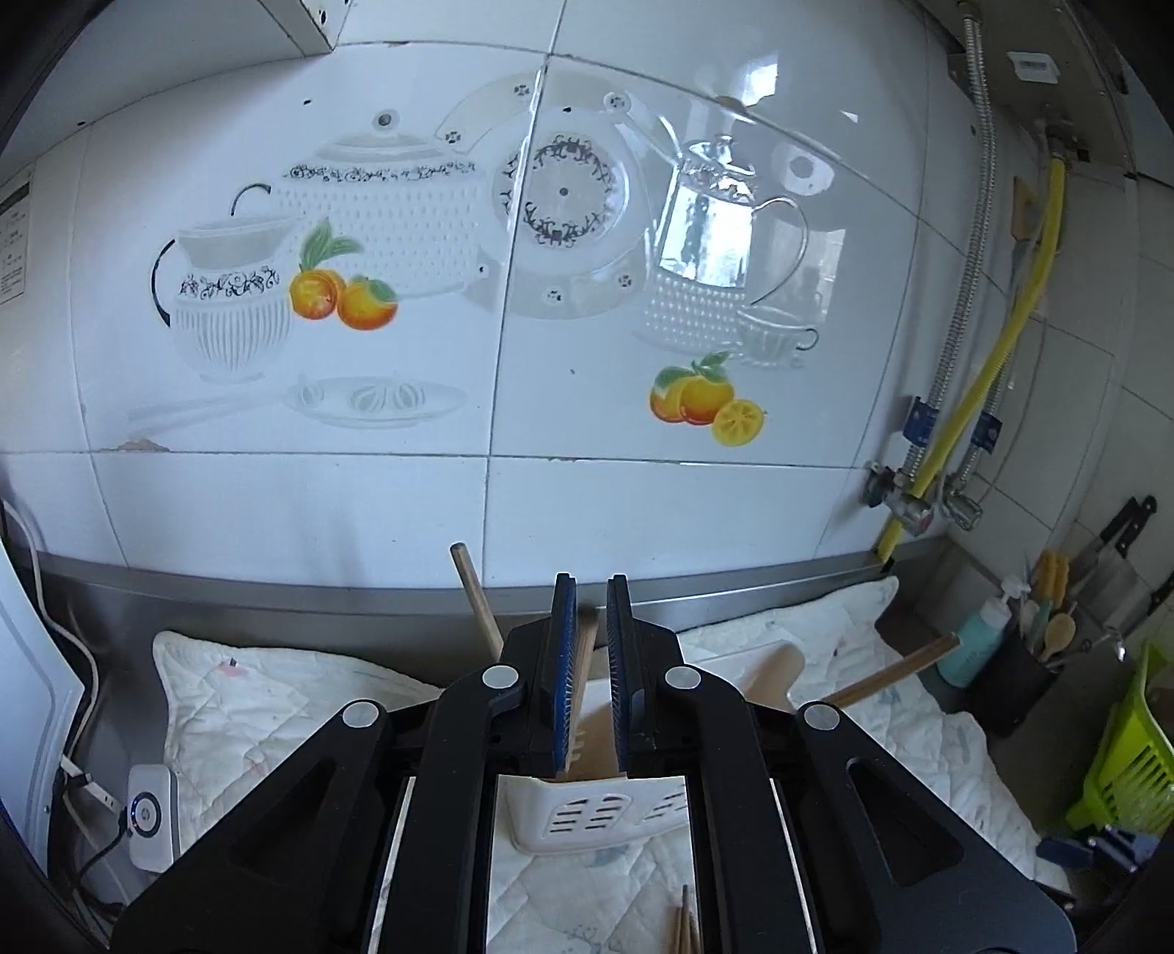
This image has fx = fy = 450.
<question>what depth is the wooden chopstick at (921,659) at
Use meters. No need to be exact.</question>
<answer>roughly 0.21 m</answer>
